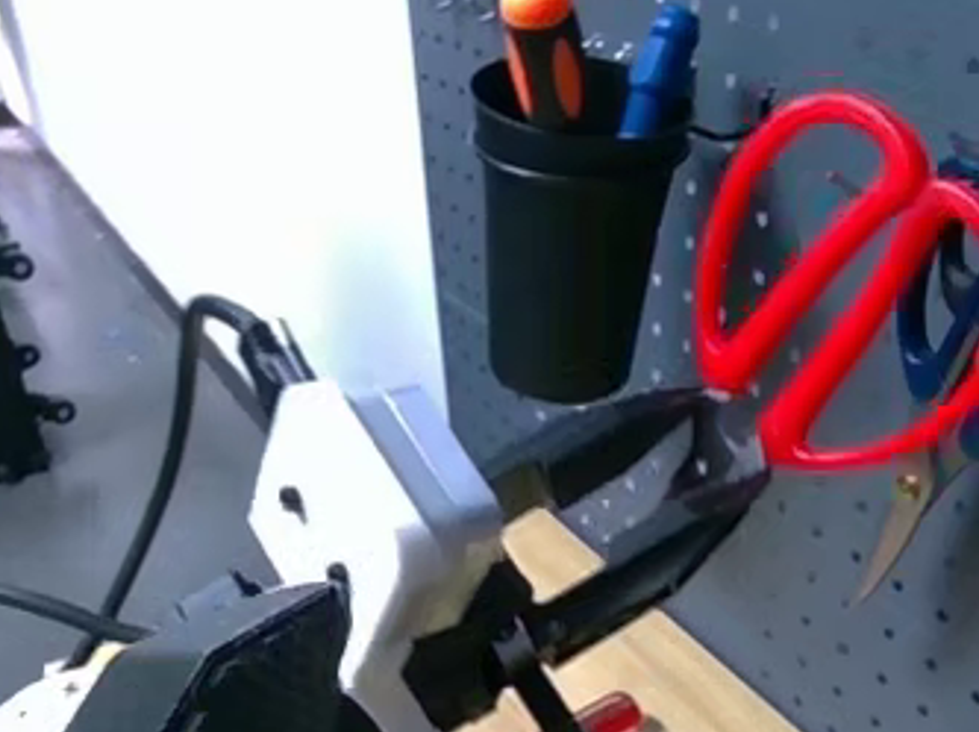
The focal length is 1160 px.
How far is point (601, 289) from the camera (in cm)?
45.2
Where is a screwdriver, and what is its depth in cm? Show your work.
Pixel: (533, 1)
Opposite edges: (506, 54), (581, 43)
Span in the image = √((581 − 506)² + (54 − 43)²) = 76 px
True span ≈ 2.5 cm
Depth = focal length × true span / span in the image = 1160 × 2.5 / 76 = 38.2 cm
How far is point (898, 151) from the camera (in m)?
0.33
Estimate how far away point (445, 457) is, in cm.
23.7
